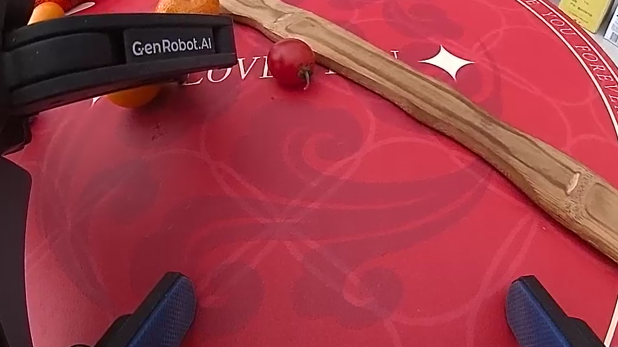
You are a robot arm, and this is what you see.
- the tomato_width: 2.2cm
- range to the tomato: 15.6cm
